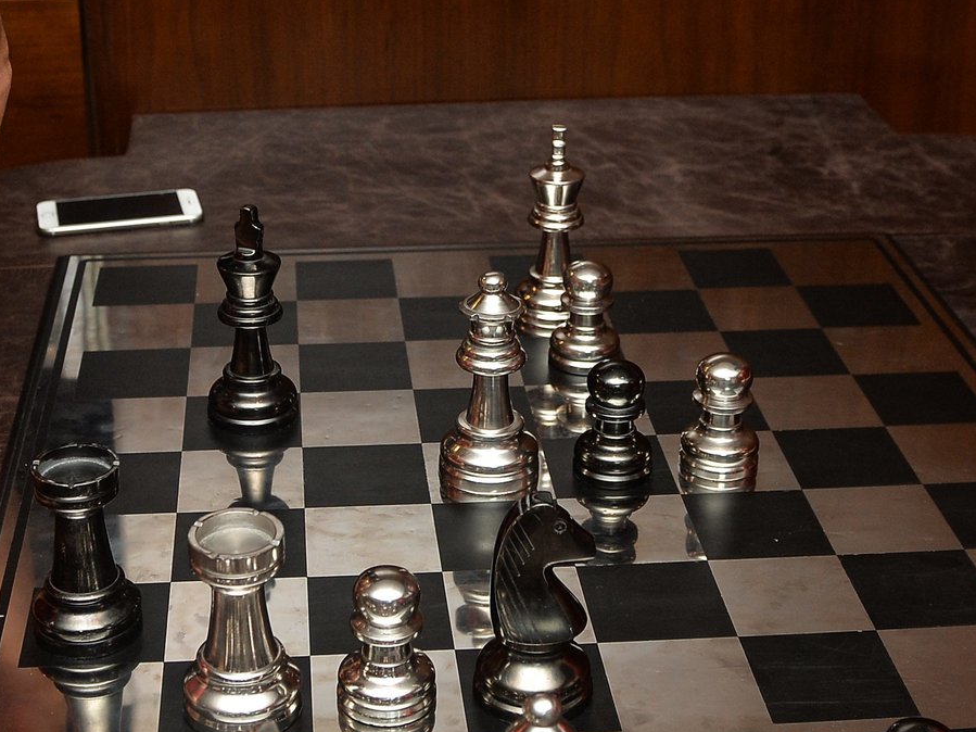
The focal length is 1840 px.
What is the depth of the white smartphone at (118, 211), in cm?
213.5
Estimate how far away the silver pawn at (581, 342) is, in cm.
176.3
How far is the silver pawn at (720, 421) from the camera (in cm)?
156.0
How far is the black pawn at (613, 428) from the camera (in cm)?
153.5
